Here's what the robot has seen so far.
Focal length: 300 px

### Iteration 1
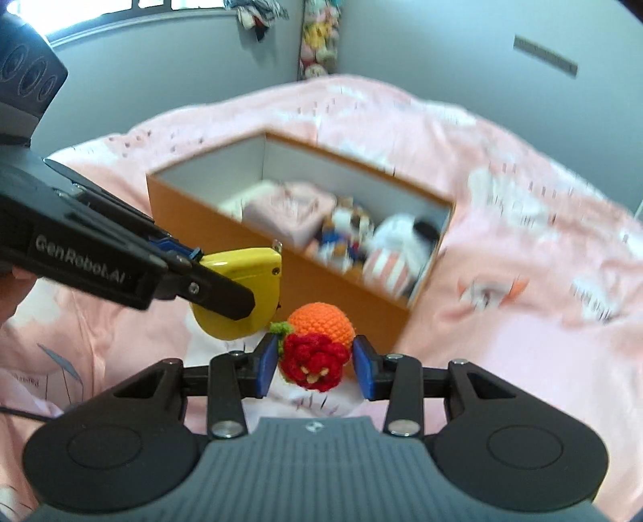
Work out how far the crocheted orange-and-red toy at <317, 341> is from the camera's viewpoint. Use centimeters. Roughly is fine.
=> 14 centimeters
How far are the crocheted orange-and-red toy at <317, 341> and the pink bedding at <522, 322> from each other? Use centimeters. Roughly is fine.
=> 20 centimeters

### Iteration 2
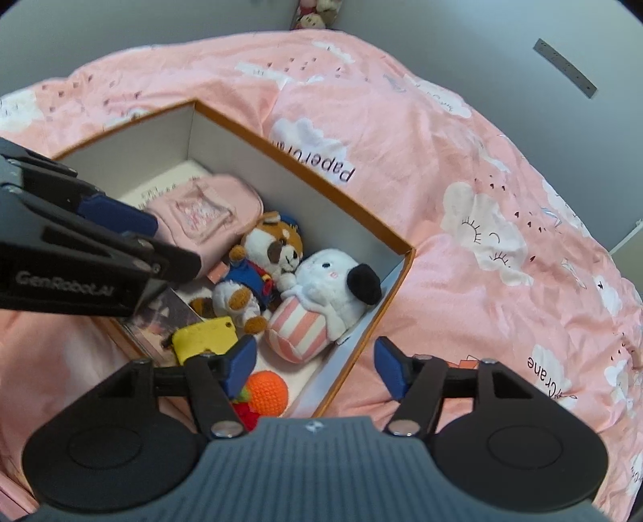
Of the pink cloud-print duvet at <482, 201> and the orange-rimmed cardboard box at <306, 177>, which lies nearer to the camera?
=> the orange-rimmed cardboard box
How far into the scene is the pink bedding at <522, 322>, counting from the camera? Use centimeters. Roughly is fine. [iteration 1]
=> 22 centimeters
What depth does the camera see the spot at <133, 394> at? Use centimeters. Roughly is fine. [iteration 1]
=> 7 centimeters
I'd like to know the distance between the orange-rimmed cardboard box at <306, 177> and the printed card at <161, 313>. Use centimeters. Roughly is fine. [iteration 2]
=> 18 centimeters
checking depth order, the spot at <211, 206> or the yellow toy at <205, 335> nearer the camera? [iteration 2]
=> the yellow toy at <205, 335>
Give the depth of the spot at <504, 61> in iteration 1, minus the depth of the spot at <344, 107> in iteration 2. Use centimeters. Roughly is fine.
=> 77 centimeters
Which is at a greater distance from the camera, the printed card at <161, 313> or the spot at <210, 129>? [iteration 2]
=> the spot at <210, 129>
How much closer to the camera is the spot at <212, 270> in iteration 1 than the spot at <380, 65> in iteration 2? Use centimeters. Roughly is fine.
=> 65 centimeters
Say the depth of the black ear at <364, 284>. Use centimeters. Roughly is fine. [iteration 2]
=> 25 centimeters
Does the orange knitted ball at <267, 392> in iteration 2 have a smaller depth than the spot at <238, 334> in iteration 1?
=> nope
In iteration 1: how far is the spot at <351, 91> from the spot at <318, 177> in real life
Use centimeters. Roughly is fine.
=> 77 centimeters
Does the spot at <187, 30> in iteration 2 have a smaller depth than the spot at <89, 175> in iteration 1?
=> nope
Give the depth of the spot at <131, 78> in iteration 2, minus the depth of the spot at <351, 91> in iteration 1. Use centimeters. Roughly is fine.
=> -56 centimeters
